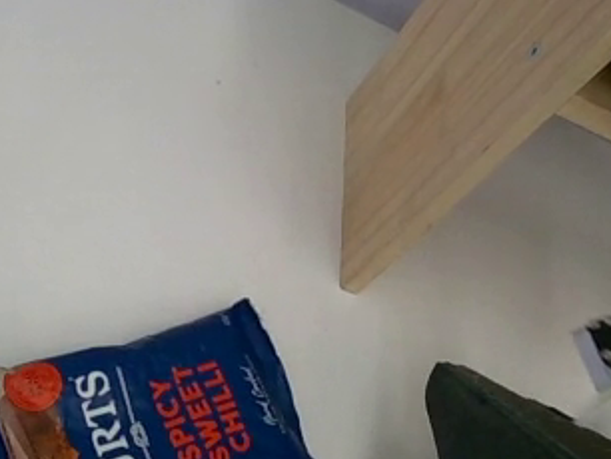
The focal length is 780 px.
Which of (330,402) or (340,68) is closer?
(330,402)

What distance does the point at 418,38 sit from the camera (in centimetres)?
59.5

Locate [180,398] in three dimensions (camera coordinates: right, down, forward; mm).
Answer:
(-71, 95, 430)

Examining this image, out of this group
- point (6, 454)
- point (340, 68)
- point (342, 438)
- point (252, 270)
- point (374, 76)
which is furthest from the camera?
point (340, 68)

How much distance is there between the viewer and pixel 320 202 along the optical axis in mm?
608

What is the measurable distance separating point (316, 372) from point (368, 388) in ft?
0.130

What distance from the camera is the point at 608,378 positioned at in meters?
0.419

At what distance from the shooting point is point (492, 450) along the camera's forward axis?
0.121 metres

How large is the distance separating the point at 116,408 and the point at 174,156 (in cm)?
21.6

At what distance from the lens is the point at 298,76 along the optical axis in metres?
0.683

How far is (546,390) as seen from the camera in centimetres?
61.0

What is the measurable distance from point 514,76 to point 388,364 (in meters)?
0.211

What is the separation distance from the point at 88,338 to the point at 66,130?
0.160m

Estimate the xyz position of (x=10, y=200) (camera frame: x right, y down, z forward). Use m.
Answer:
(-0.187, -0.019, 0.478)

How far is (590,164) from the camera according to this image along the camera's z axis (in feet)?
2.712

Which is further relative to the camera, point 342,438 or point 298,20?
point 298,20

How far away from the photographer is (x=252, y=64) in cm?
66.3

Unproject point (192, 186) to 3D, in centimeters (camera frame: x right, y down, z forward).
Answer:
(-8.2, -3.0, 55.6)

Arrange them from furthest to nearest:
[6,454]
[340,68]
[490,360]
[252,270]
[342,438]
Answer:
1. [340,68]
2. [490,360]
3. [252,270]
4. [342,438]
5. [6,454]

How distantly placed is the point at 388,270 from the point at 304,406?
0.149 m

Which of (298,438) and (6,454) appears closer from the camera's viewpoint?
(6,454)

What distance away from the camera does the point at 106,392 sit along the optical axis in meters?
0.409

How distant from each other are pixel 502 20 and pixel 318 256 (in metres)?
0.200
